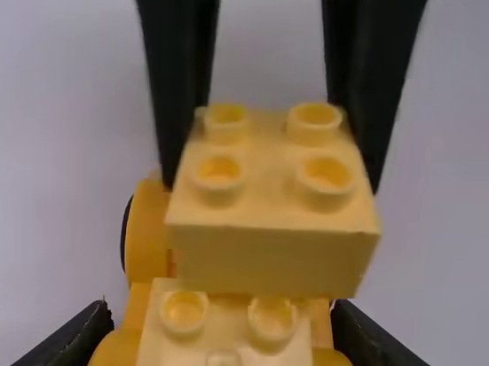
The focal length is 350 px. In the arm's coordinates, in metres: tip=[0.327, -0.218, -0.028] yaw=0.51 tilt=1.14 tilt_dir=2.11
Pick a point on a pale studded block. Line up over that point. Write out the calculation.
Pale studded block: at (223, 365)
Going straight down, the gripper lands at: (214, 321)
Error right in the picture ≈ 0.003 m
Error up in the picture ≈ -0.017 m
Picture right, in the arm's axes = (cos(yaw), sin(yaw)) = (cos(0.51), sin(0.51)) = (0.873, 0.488)
Picture up, in the arm's axes = (-sin(yaw), cos(yaw)) = (-0.488, 0.873)
Move = error right × picture right + error up × picture up = 0.003 × (0.873, 0.488) + (-0.017) × (-0.488, 0.873) = (0.011, -0.013) m
Target = tip + move = (0.327, -0.218) + (0.011, -0.013) = (0.338, -0.231) m
Distance to move = √(0.011² + (-0.013)²) = 0.017 m
Already lined up (within 0.02 m)? 0.017 < 0.02, so yes
